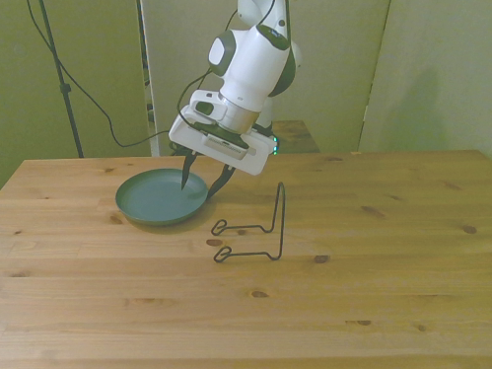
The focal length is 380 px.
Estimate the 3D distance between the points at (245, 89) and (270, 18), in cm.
23.4
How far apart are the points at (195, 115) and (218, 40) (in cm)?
14.8
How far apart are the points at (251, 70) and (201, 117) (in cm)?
12.6
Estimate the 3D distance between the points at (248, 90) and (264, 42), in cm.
8.0
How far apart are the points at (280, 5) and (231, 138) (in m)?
0.298
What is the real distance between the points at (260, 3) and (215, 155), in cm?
34.4
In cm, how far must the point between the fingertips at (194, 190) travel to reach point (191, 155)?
9.0
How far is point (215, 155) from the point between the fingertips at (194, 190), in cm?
10.6
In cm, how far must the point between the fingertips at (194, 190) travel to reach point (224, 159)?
10.7
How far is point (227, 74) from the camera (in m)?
0.692
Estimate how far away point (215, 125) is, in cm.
72.0
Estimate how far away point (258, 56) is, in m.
0.631
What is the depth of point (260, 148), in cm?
73.6
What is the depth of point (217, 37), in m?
0.721
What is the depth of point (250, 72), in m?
0.643
